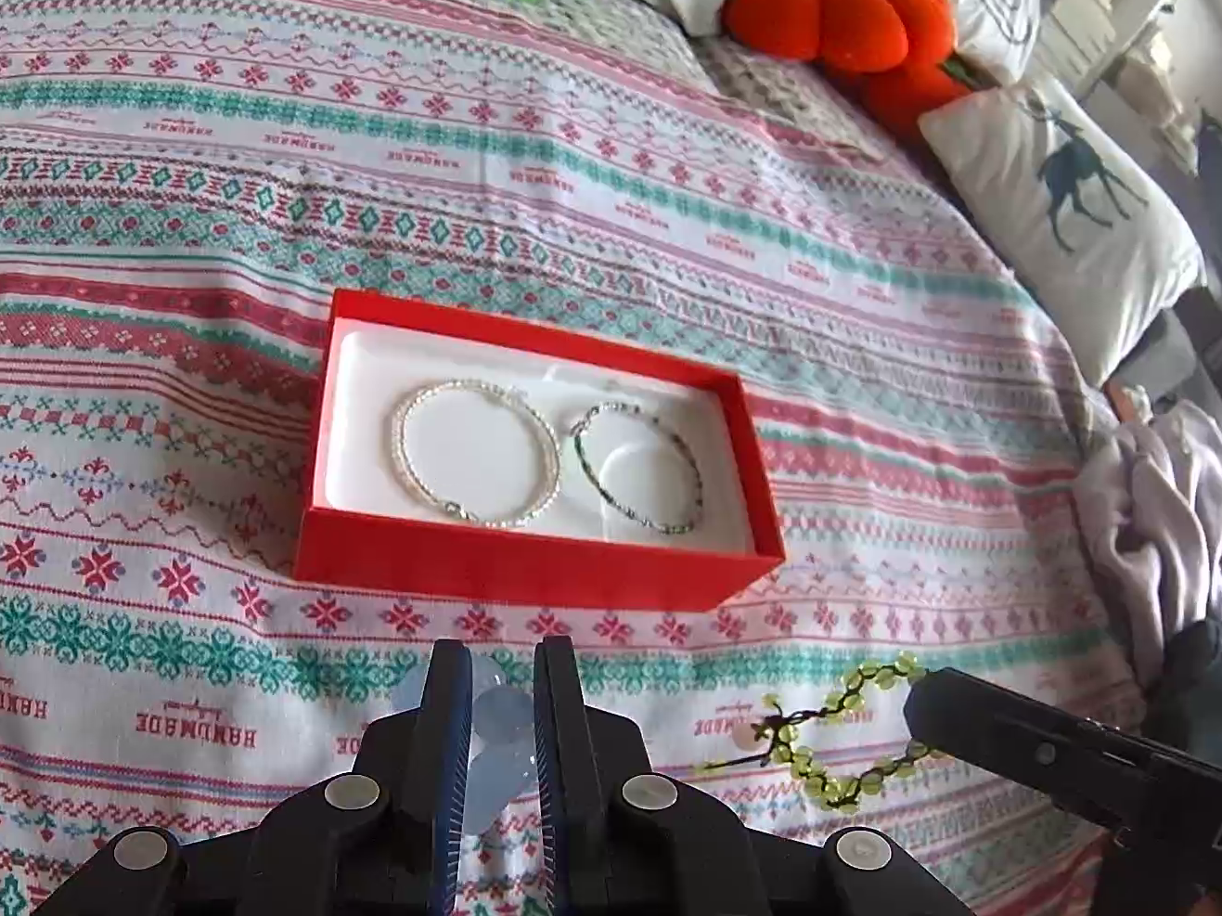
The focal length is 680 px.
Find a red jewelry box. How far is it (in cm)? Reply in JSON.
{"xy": [347, 548], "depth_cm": 22.1}
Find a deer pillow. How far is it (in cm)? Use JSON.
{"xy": [1063, 175], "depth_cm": 57.9}
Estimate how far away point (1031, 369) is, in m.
0.460
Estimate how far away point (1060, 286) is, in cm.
60.2
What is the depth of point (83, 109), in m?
0.305
